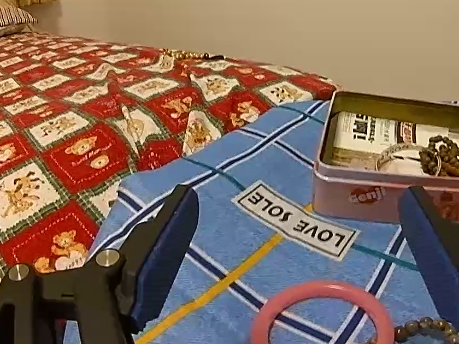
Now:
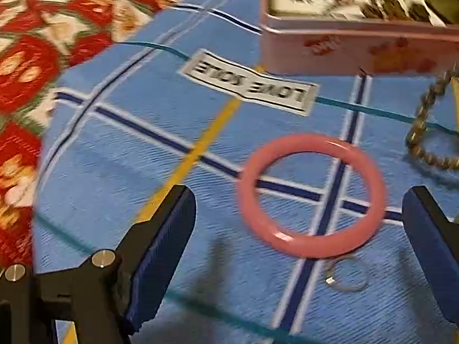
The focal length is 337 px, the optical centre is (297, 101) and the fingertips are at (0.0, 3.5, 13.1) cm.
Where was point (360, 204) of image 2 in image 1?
out of view
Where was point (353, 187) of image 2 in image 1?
[364, 334]
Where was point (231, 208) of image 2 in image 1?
[247, 333]
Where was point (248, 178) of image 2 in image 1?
[269, 310]
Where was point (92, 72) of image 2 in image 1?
[153, 185]
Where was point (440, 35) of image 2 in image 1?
out of view
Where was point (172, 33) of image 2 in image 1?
[235, 159]
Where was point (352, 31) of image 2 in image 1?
[397, 185]
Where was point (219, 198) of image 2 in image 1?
[239, 323]
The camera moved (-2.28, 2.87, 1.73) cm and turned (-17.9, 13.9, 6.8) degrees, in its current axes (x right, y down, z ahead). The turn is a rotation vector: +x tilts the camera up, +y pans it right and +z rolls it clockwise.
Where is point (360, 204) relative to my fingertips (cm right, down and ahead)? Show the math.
In image 1: out of view, so can't triangulate
Depth by eye ≈ 16.6 cm
Right of the camera ≈ 3.3 cm
Down from the camera ≈ 5.3 cm
Offset = (right, down, depth) - fingertips = (3.3, 5.3, 16.6) - (0.0, 3.5, 13.1) = (3.3, 1.8, 3.5) cm
Is that point where the fingertips would close? no
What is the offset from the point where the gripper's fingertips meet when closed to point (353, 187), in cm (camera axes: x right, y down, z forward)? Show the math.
In image 1: (364, 334)
Lens distortion: too large to triangulate
Depth by eye ≈ 17.5 cm
Right of the camera ≈ 3.0 cm
Down from the camera ≈ 4.6 cm
Offset = (right, down, depth) - fingertips = (3.0, 4.6, 17.5) - (0.0, 3.5, 13.1) = (3.0, 1.1, 4.4) cm
Is that point where the fingertips would close? no
